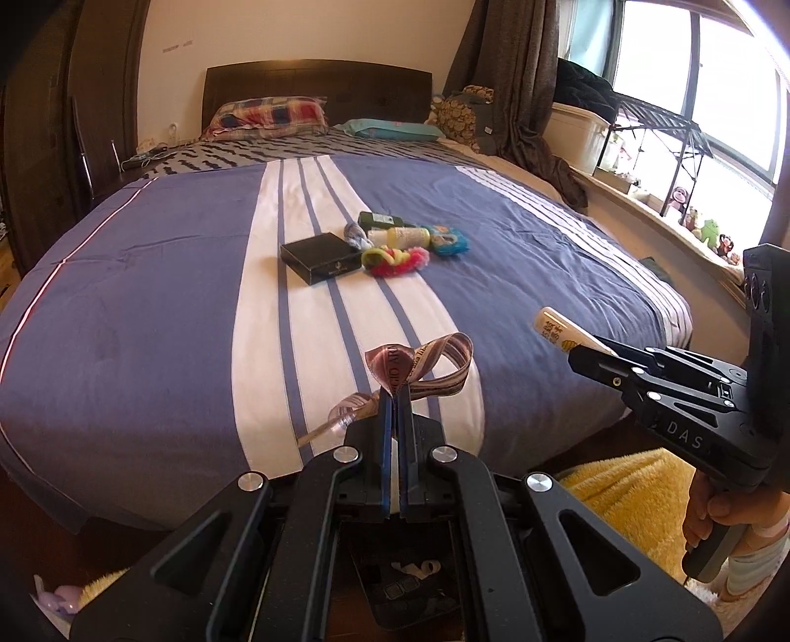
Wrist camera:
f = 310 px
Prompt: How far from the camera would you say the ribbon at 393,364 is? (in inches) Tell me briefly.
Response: Depth: 4.8 inches.

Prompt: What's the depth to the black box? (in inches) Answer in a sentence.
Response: It's about 12.6 inches away.

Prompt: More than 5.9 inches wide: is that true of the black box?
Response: No

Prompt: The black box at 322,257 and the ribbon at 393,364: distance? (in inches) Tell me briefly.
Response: 9.1 inches

